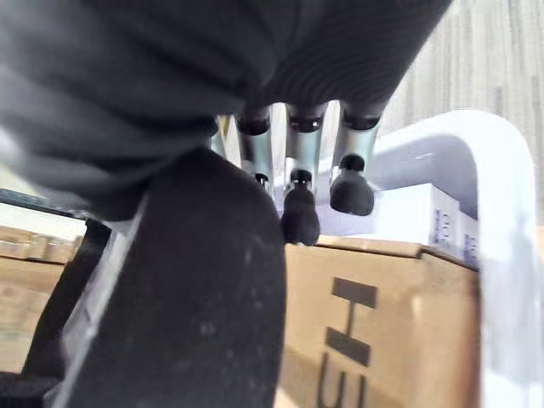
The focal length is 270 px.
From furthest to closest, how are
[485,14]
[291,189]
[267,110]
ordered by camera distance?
[485,14] > [291,189] > [267,110]

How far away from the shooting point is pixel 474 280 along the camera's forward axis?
0.670ft

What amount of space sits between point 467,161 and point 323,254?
0.514 ft

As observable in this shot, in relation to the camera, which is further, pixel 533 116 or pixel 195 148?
pixel 533 116

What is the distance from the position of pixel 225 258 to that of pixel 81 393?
0.109 ft

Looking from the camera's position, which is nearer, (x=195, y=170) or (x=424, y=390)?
(x=195, y=170)

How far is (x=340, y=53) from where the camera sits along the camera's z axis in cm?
6.7

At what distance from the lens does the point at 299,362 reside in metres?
0.256

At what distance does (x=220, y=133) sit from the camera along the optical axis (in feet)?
0.269

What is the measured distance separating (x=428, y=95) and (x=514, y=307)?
2.741 feet

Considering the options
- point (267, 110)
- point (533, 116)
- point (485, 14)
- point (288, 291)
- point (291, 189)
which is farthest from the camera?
point (485, 14)

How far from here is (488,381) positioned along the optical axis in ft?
0.626

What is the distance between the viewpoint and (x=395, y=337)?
19.4 cm

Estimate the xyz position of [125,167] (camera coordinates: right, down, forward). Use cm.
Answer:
(-2.6, -1.0, 5.3)

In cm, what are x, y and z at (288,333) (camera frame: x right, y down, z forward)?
(3.1, 11.5, 27.3)

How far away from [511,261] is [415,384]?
11.3 cm

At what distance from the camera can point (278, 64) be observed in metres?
0.066

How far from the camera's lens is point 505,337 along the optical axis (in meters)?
0.189

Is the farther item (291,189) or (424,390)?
(424,390)

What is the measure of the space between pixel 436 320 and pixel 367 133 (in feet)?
0.492

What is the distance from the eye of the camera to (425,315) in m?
0.186

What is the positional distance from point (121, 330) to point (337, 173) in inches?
4.39

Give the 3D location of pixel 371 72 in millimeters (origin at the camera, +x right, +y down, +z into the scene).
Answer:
(32, -41, 76)
